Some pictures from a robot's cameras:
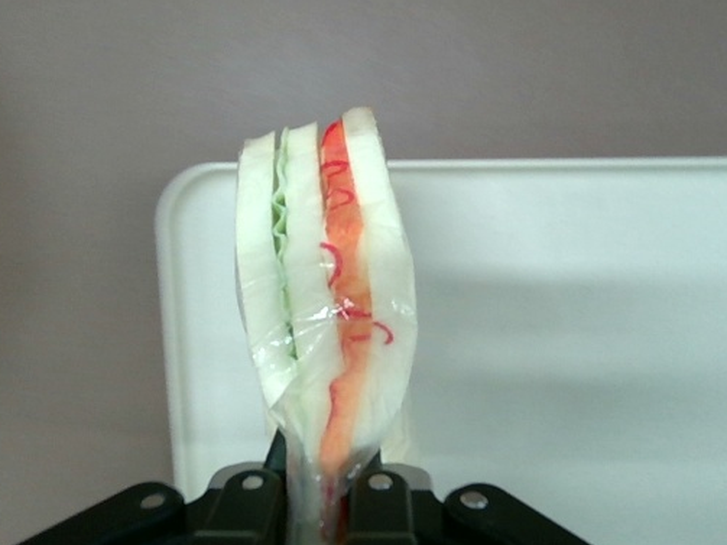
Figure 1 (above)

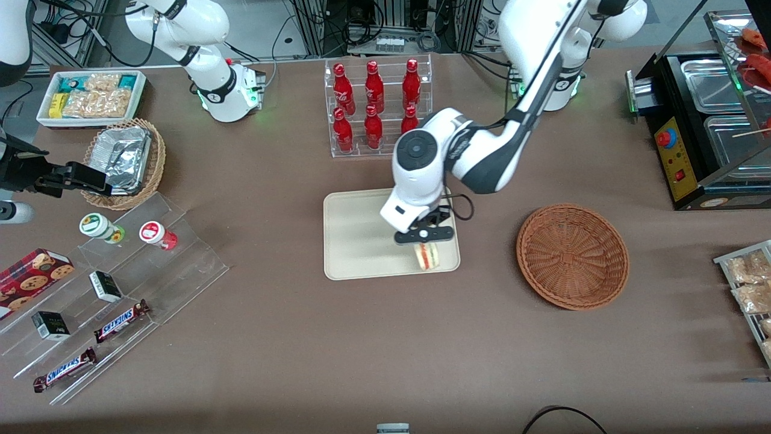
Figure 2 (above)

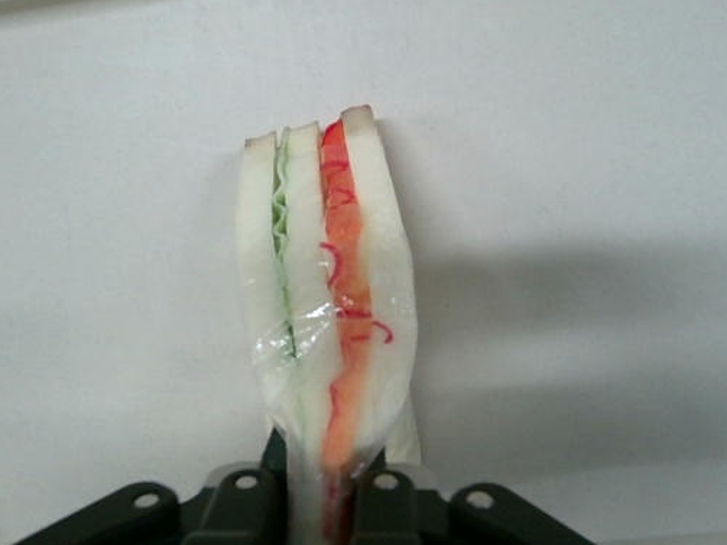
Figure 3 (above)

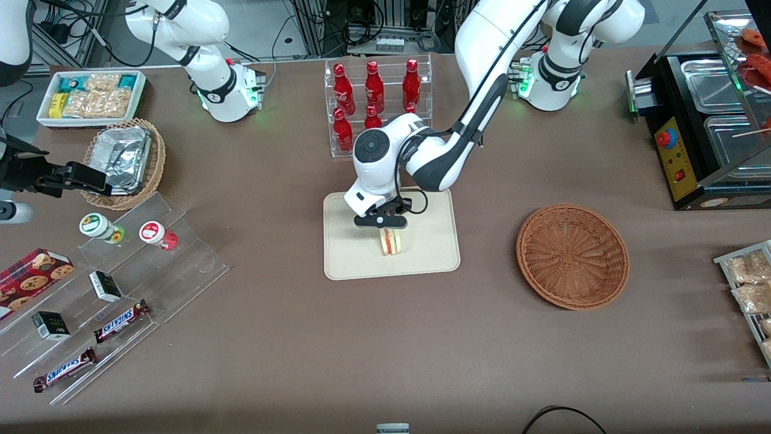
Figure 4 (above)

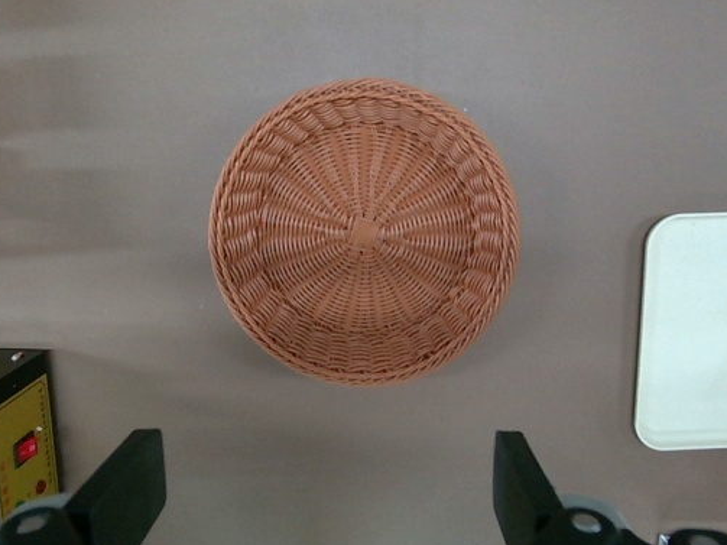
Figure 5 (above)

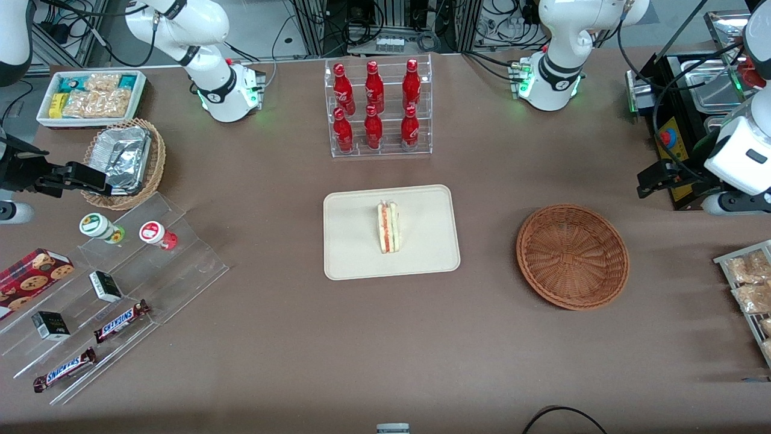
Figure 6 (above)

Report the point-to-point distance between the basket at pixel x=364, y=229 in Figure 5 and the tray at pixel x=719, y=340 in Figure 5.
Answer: 403 millimeters
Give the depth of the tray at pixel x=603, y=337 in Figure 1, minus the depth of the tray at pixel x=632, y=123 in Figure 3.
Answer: 97 millimeters
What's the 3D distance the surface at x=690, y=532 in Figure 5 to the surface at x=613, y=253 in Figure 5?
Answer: 532 millimeters
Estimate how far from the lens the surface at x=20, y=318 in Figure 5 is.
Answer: 618 millimeters
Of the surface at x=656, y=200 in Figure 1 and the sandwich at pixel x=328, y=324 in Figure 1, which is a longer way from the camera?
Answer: the surface at x=656, y=200 in Figure 1
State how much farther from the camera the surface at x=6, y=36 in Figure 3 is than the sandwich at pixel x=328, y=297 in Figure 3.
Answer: 73 millimeters
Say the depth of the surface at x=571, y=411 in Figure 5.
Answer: 625 millimeters
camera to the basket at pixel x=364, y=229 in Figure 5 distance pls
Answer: 572 millimeters
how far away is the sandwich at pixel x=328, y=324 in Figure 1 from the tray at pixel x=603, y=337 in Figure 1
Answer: 212 millimeters
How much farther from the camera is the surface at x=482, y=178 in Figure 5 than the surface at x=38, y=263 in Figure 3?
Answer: 300 millimeters
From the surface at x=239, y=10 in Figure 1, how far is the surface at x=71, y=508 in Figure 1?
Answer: 309 millimeters
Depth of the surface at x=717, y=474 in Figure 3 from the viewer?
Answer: 224 millimeters
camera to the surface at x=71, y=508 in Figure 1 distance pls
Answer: 349 millimeters
